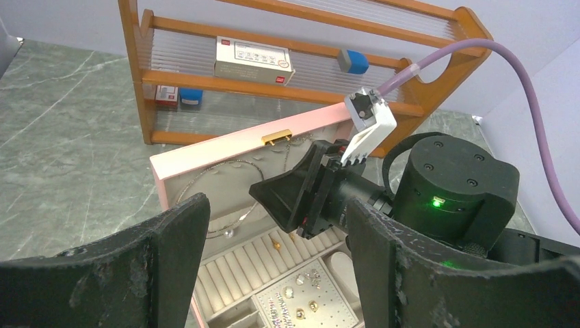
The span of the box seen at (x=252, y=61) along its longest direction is 11.3cm.
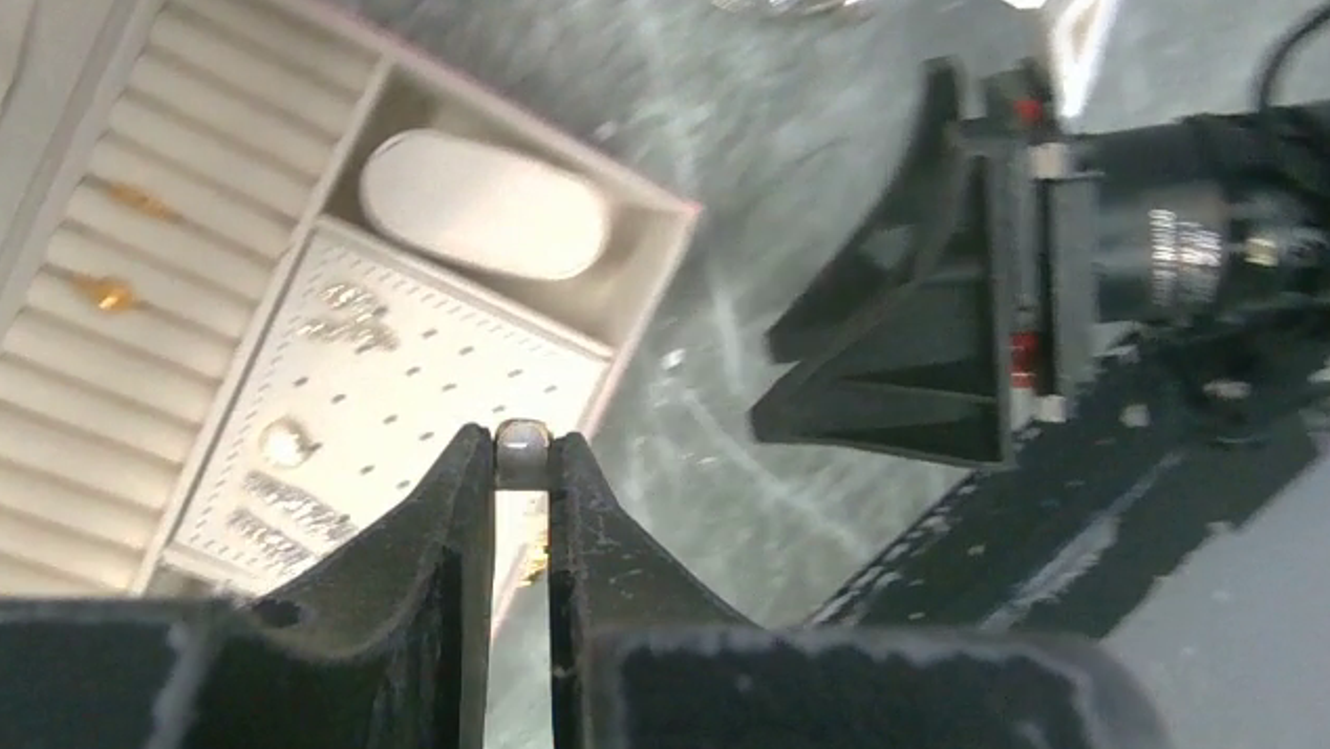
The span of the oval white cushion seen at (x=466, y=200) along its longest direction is 7.2cm.
